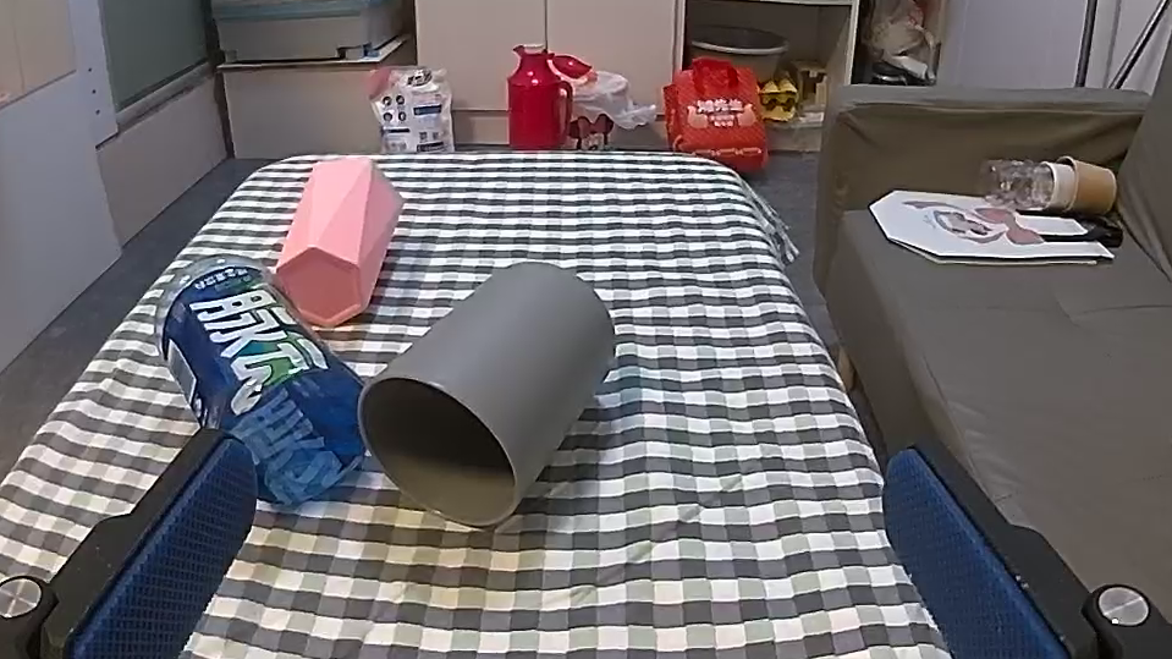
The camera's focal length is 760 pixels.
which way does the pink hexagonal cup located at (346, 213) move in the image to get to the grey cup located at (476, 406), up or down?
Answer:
down
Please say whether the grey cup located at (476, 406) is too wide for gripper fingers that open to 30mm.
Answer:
yes
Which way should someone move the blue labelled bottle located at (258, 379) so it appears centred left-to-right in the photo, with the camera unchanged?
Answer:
right
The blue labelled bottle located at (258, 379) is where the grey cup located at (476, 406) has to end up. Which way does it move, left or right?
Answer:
left
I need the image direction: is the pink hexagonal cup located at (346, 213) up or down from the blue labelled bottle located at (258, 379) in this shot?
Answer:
up
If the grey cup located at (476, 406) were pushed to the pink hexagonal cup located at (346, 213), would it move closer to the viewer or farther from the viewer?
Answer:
farther
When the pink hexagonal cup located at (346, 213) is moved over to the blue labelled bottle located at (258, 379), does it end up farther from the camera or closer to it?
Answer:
closer
